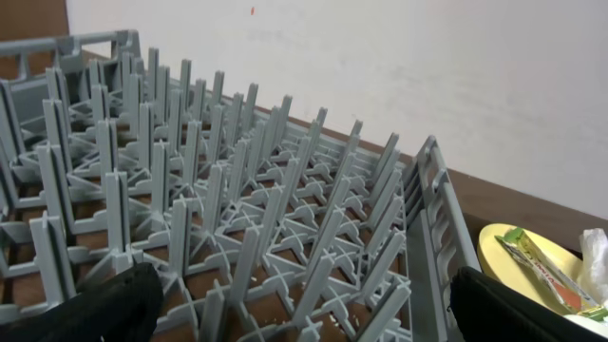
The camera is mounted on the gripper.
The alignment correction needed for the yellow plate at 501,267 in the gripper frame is 246 millimeters right and 206 millimeters down.
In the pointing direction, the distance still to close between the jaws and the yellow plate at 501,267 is 223 millimeters.
